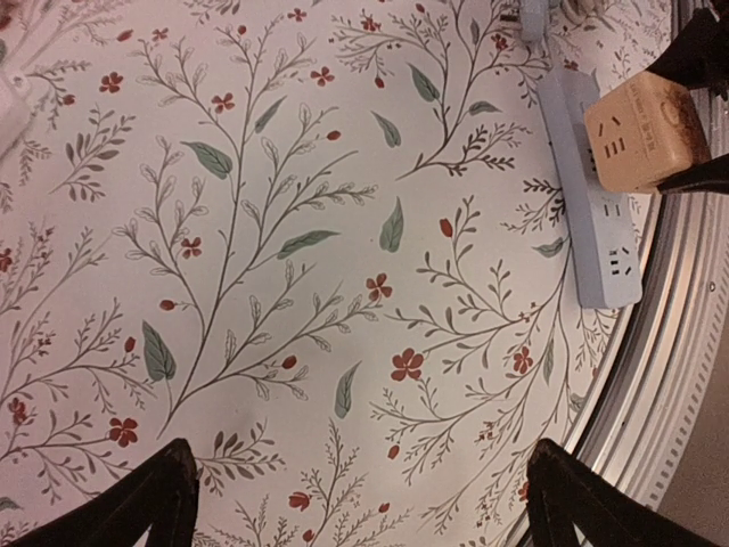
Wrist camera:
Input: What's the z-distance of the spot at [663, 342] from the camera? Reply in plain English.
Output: I'd say 10.1 inches.
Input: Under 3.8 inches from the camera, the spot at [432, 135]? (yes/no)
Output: no
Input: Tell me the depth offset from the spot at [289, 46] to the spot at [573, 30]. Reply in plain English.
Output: By about 2.4 inches.
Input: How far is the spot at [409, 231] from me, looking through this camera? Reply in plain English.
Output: 8.6 inches.
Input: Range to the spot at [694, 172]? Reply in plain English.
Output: I'd say 5.9 inches.
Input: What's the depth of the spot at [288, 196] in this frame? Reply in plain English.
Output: Its depth is about 8.1 inches.
